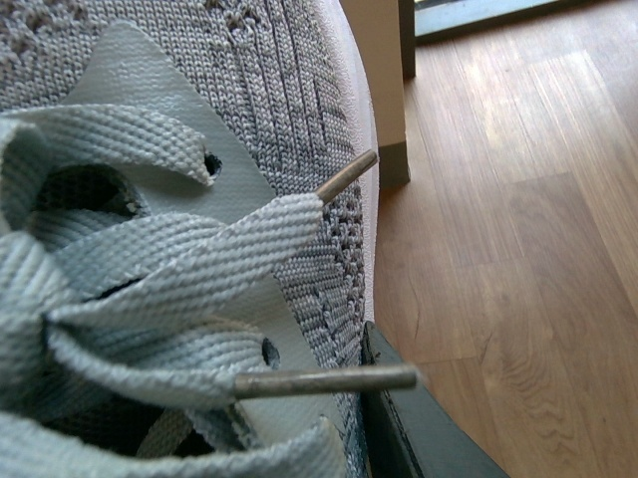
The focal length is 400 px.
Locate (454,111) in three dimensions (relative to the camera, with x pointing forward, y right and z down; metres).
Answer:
(0.792, 0.270, -0.266)

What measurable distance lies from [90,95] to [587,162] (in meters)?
0.807

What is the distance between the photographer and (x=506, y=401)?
58.3 centimetres

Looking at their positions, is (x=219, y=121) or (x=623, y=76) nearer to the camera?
(x=219, y=121)

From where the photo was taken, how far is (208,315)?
0.211 ft

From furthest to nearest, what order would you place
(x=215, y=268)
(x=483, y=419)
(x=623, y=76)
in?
(x=623, y=76) > (x=483, y=419) > (x=215, y=268)

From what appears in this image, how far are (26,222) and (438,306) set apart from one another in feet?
2.107

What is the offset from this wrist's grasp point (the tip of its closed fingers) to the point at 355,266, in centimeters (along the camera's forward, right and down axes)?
(-0.7, 0.1, -1.7)

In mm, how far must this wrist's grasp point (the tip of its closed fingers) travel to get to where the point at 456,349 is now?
579

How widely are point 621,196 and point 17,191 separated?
0.809 meters

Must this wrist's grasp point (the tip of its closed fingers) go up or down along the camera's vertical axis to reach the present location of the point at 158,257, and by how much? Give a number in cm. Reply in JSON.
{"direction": "up", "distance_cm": 2.0}

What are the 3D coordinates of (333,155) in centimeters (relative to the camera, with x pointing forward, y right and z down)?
(9.3, 0.3, -2.1)

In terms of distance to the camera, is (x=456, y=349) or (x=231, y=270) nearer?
(x=231, y=270)

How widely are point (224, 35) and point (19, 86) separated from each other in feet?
0.124

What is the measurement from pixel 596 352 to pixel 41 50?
0.713 meters

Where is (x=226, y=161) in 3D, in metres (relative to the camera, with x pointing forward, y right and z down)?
(0.075, -0.017, -0.015)

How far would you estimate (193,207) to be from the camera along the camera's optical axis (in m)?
0.070

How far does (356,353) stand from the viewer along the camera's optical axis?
0.279ft

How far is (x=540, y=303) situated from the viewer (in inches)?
24.41

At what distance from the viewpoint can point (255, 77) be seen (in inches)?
3.21

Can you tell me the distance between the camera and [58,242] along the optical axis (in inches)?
2.58

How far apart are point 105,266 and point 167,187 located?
0.054ft

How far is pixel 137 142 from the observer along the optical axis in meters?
0.066

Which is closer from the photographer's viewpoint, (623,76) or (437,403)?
(437,403)

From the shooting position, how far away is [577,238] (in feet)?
2.110

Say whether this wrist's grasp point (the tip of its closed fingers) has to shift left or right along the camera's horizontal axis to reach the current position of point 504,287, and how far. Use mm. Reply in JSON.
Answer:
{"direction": "right", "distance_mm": 292}

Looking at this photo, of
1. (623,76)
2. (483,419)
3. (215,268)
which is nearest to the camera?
(215,268)
